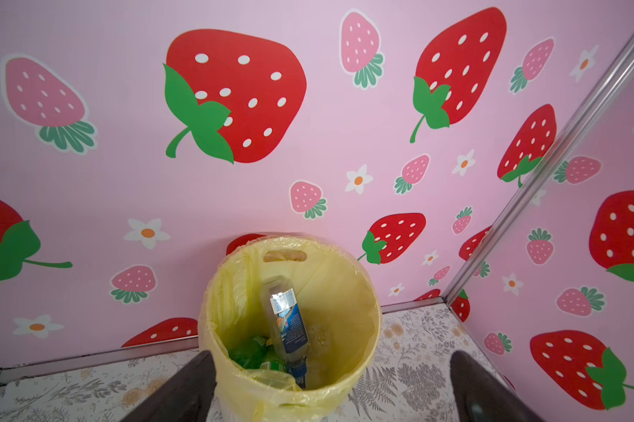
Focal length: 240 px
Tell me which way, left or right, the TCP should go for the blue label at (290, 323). Left.
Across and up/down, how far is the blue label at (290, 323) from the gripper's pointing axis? Left 79 mm, then down 270 mm.
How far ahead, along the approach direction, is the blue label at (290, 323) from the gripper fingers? 270 mm.
